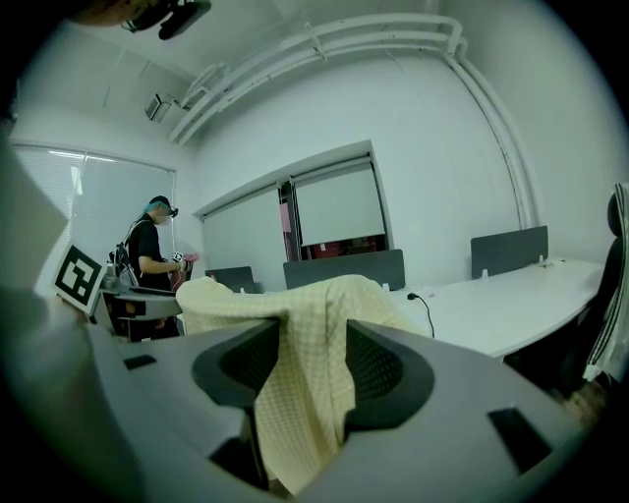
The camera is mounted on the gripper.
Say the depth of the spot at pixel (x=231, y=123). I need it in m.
1.345 meters
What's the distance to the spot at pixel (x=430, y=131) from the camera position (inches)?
27.2 inches
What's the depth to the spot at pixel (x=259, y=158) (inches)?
46.6 inches
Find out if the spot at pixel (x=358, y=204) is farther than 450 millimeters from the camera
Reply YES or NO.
YES
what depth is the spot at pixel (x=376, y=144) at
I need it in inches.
33.0 inches
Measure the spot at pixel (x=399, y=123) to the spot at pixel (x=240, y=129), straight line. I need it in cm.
156.3 centimeters
